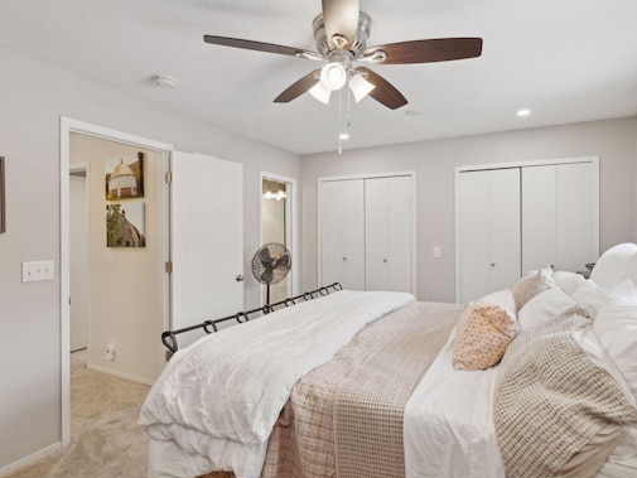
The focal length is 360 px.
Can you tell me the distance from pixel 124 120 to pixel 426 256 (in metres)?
3.29

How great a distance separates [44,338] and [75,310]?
2267 mm

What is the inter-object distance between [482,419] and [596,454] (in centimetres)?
30

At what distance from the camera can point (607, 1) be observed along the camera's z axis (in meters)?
1.69

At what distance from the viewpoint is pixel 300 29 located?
1927mm

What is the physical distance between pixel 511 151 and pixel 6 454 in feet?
15.5

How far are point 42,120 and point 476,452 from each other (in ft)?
9.47

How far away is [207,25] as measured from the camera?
1.92 m

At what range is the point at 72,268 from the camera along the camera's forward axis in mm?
4263

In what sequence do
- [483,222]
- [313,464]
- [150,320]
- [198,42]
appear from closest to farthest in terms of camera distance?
1. [313,464]
2. [198,42]
3. [150,320]
4. [483,222]

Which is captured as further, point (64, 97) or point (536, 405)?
point (64, 97)

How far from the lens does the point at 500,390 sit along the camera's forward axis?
1244mm

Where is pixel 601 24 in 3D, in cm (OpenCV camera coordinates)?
(148, -112, 188)

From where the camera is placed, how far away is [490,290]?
12.9 ft

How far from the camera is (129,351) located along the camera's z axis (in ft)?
11.5

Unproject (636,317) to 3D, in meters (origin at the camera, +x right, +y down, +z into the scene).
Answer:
(1.09, 0.27, 1.23)

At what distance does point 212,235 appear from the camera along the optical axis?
343 centimetres

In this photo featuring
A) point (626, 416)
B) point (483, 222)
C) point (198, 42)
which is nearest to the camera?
point (626, 416)

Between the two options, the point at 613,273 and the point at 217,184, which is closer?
the point at 613,273

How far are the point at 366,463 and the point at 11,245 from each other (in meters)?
2.30

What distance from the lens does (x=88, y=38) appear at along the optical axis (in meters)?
2.05

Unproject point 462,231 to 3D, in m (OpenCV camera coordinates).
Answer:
(1.61, -0.09, 4.04)

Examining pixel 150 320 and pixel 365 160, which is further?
pixel 365 160
